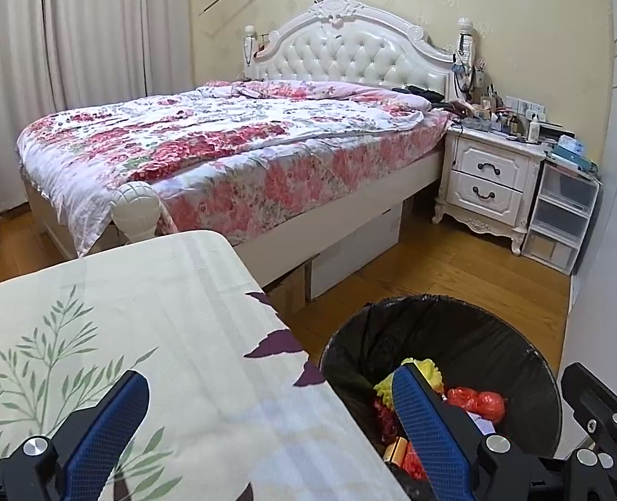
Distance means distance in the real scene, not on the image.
[INFO] pixel (x=165, y=162) / pixel (x=372, y=422) distance: 24.3 inches
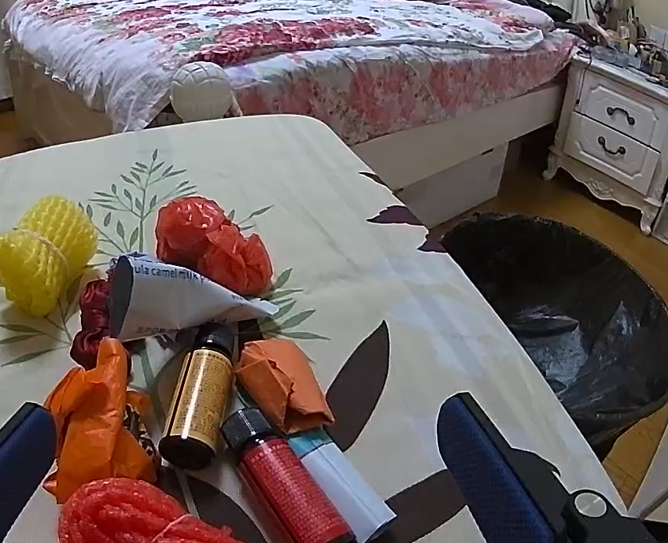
[INFO] pixel (x=9, y=120) / pixel (x=320, y=418) distance: 111.9 inches
